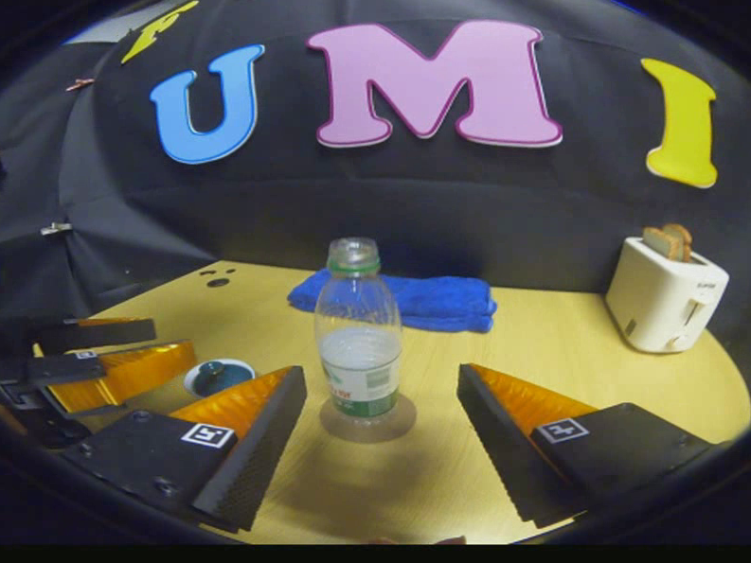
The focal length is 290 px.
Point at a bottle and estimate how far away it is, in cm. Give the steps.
Position in the image: (357, 320)
Edge pixels: (315, 330), (401, 330)
Size in pixels = 401 - 315 = 86 px
True size ≈ 5.9 cm
Distance = focal length · true size / size in pixels = 290 · 5.9 / 86 = 19.9 cm
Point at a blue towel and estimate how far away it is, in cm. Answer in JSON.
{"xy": [445, 304], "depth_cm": 45.8}
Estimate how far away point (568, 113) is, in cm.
29.8
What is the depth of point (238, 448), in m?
0.066
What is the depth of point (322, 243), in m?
0.613
